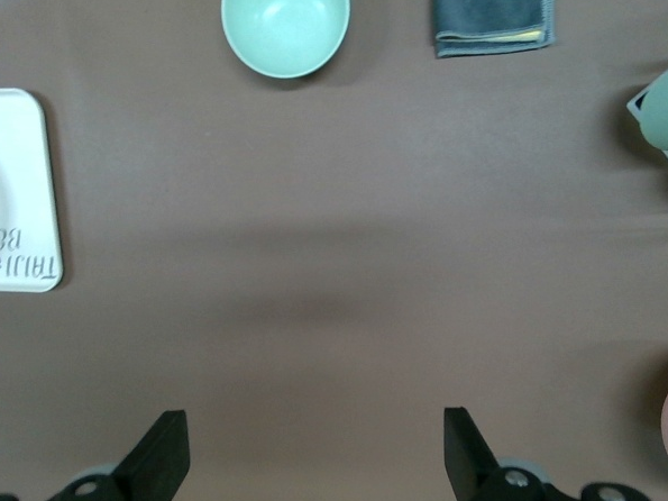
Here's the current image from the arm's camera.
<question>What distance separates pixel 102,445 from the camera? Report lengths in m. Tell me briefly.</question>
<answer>In camera coordinates, pixel 102,445 has a depth of 0.642 m.</answer>
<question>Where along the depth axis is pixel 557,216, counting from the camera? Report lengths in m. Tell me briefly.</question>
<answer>The camera sees pixel 557,216 at a depth of 0.490 m.</answer>
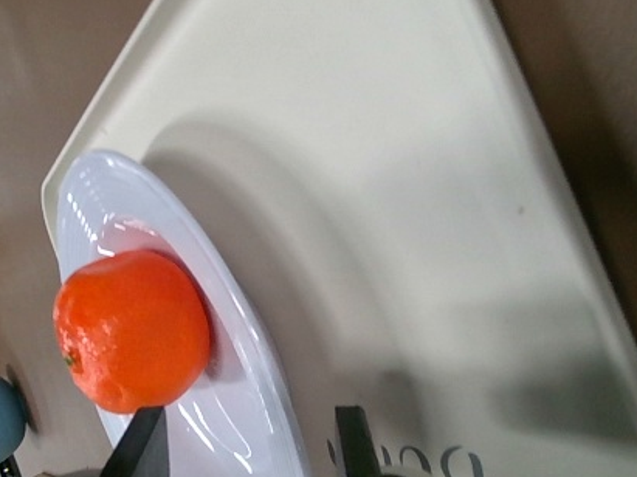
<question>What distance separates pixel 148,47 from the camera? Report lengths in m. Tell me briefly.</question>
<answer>In camera coordinates, pixel 148,47 has a depth of 0.244 m.</answer>
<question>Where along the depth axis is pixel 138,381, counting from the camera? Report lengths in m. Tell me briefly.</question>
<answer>The camera sees pixel 138,381 at a depth of 0.247 m.</answer>
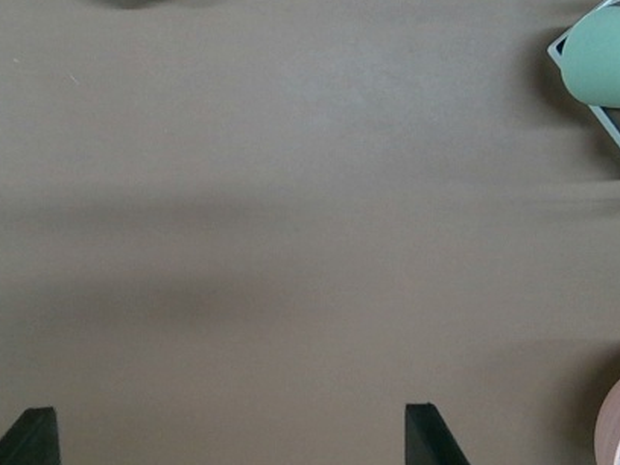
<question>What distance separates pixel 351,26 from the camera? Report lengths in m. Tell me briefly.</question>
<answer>In camera coordinates, pixel 351,26 has a depth of 0.519 m.</answer>
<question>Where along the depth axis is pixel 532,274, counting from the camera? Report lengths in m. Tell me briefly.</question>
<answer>The camera sees pixel 532,274 at a depth of 0.563 m.</answer>
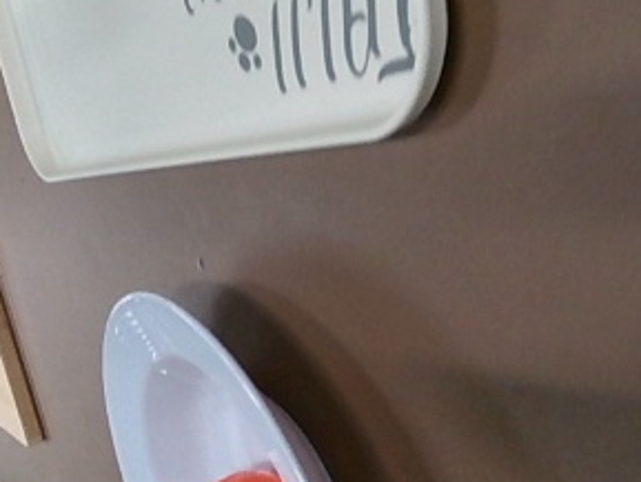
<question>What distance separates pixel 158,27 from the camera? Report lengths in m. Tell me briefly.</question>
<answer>In camera coordinates, pixel 158,27 has a depth of 0.347 m.</answer>
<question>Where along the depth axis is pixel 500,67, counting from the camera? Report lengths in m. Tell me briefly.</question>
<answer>The camera sees pixel 500,67 at a depth of 0.205 m.</answer>
